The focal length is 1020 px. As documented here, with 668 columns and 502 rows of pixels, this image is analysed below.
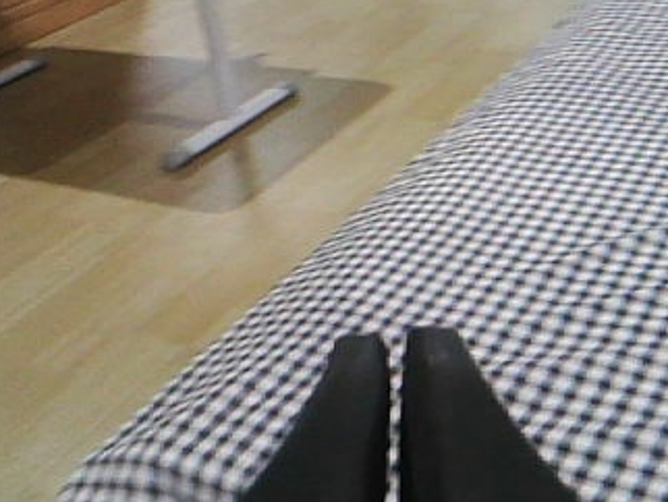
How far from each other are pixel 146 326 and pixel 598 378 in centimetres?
126.9

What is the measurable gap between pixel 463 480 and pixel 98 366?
6.055ft

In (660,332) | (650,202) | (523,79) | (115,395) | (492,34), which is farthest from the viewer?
(492,34)

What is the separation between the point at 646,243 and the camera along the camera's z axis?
0.978m

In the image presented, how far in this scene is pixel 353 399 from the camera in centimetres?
10.0

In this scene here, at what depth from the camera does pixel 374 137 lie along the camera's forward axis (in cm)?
252.8

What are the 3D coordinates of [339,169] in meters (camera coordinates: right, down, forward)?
(0.013, -0.192, 2.404)

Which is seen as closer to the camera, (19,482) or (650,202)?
(650,202)

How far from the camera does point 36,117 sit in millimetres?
3009

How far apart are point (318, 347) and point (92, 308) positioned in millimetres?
1195

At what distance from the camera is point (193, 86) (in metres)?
3.032

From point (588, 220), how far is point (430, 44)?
209.9 cm

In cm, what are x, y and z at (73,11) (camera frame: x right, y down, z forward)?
(-94.3, -87.2, 373.0)

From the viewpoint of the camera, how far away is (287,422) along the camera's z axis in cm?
86.3

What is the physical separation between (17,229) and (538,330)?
175.8cm

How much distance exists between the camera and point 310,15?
347.8cm

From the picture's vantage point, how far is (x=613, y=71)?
4.476ft

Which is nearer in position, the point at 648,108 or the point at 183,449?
the point at 183,449

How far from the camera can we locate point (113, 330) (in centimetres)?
196.2

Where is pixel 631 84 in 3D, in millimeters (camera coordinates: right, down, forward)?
(393, -219, 1318)

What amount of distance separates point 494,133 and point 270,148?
4.489 feet

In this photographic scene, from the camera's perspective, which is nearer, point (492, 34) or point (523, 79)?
point (523, 79)

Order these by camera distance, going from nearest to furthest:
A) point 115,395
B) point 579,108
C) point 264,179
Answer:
point 579,108, point 115,395, point 264,179
